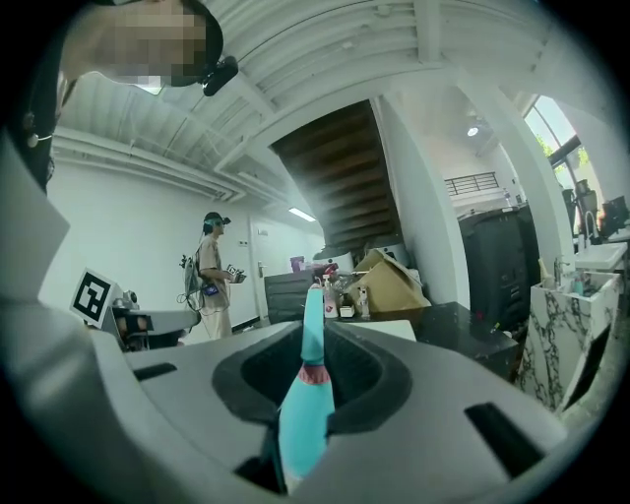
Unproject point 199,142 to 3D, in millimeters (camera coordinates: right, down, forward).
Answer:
(-1440, -1343, 1327)

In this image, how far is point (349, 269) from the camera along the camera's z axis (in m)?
1.78

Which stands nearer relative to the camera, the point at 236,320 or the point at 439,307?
the point at 439,307

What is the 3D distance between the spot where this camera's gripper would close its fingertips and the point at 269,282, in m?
1.23

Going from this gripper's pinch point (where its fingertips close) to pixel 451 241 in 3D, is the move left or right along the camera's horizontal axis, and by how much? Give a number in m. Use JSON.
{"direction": "right", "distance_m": 0.890}

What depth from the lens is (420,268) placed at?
162.3 cm

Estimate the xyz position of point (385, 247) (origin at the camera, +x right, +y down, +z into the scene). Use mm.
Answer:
(837, -26, 1666)

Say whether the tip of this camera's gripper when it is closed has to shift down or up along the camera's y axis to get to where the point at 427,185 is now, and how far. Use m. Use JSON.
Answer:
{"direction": "up", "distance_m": 0.535}

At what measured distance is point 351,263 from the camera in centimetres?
183.4

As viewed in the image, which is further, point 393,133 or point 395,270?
point 393,133

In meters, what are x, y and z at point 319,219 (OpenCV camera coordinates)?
(0.083, -0.555, 2.642)

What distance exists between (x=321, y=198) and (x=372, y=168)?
872 millimetres

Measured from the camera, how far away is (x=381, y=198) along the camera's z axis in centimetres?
217.4

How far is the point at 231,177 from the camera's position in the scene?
1804 millimetres

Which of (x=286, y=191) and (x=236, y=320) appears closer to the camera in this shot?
(x=236, y=320)

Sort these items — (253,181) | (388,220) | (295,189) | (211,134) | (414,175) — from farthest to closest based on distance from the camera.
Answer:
(295,189)
(388,220)
(253,181)
(211,134)
(414,175)

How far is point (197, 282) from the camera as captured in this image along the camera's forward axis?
3.353ft

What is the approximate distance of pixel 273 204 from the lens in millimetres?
3032

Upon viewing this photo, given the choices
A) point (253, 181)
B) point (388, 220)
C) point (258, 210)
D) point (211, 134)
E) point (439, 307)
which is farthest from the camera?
point (258, 210)

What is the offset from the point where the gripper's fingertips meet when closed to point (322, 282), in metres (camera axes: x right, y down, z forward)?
(0.064, 0.193, 1.008)

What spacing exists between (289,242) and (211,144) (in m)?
2.74

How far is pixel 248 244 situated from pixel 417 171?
108.37 inches

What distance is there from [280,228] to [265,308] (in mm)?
1875

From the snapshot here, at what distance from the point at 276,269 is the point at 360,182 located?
7.874ft

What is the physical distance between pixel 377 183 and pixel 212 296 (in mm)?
2433

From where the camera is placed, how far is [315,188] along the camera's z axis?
2.19 m

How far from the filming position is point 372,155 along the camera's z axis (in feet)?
5.37
